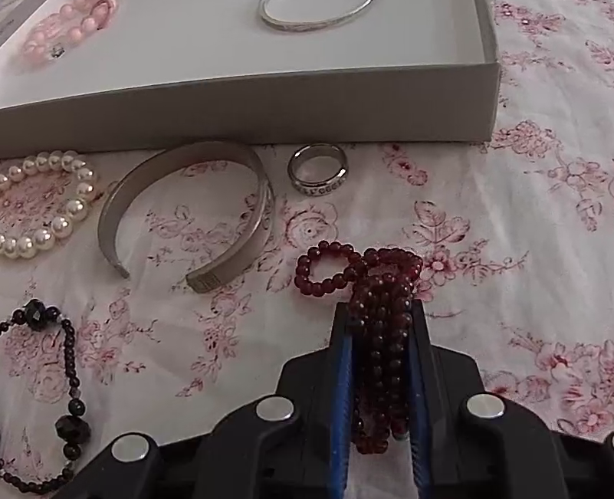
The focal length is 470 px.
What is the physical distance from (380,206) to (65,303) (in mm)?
120

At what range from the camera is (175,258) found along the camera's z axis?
16.0 cm

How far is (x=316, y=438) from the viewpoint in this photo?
7.2 cm

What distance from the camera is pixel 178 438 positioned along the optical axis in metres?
0.12

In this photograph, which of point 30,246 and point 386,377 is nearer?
point 386,377

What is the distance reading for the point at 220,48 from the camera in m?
0.23

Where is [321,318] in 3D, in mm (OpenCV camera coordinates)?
(4, 20, 137)

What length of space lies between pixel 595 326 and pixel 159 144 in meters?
0.17

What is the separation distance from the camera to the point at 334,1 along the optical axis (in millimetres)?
237

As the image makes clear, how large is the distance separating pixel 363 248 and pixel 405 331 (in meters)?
0.05

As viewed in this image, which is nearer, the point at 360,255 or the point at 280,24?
the point at 360,255

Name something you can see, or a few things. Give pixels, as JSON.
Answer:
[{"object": "red bead strand", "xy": [381, 306]}]

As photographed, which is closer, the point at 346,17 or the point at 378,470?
the point at 378,470

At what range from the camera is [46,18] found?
304 millimetres

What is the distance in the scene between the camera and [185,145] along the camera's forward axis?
180mm

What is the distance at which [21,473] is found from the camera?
0.12m

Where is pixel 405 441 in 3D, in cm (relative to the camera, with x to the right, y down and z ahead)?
(2.3, 5.0, 11.3)

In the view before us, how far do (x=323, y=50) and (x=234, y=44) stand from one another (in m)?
0.05
